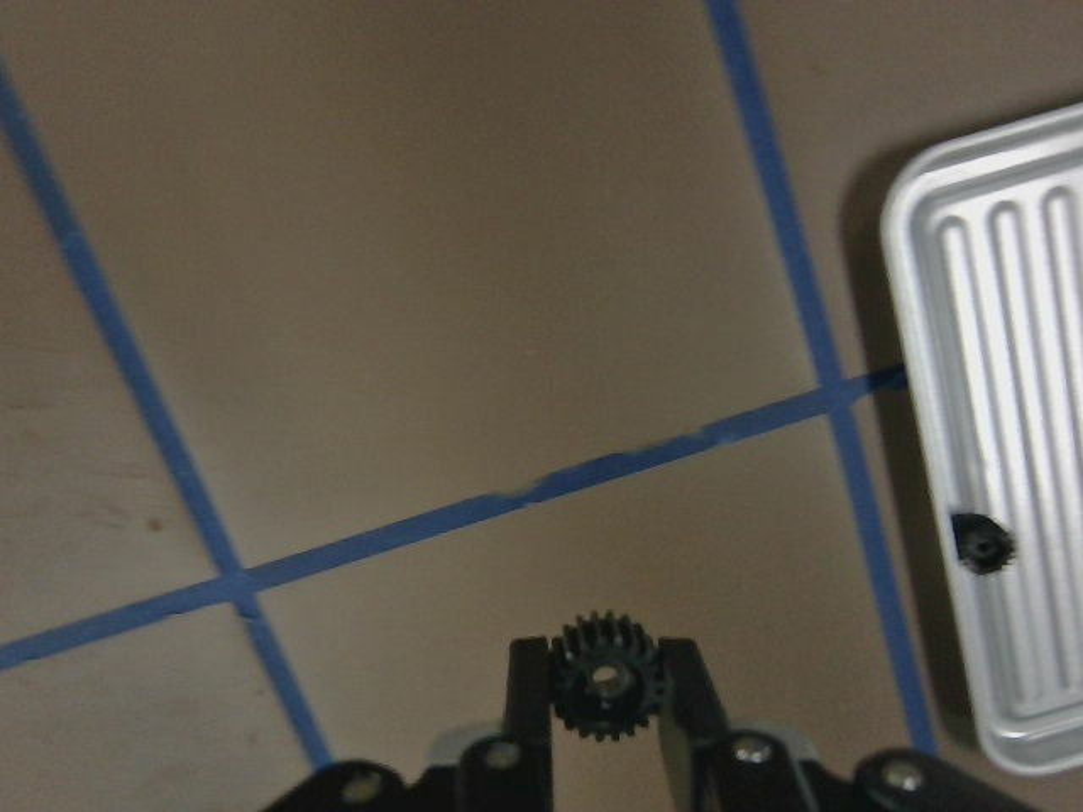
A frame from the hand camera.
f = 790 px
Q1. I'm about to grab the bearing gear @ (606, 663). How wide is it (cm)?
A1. 1.9 centimeters

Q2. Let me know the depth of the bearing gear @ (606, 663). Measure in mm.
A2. 143 millimeters

